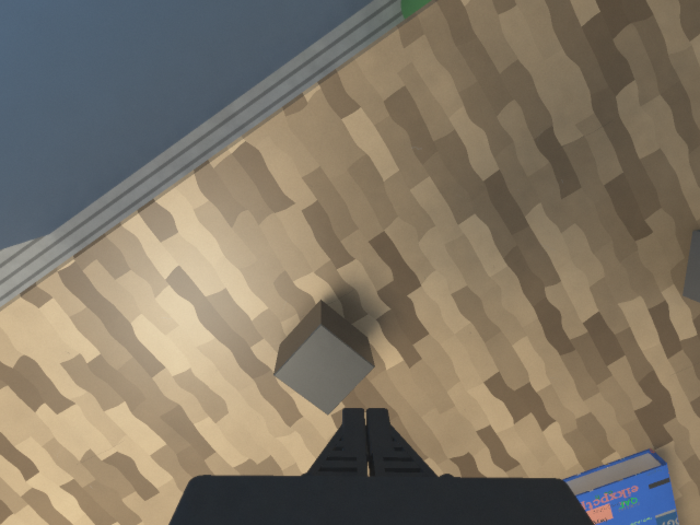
**Estimate depth: the spot at (26, 34).**
Somewhere near 262 mm.

**If I'm looking through this camera, how far away is the spot at (666, 115)?**
It's roughly 229 mm from the lens.

**Camera distance of the spot at (686, 150)?**
Close to 234 mm.

**how far is the spot at (653, 83) from the cube @ (324, 358) in real life**
roughly 219 mm

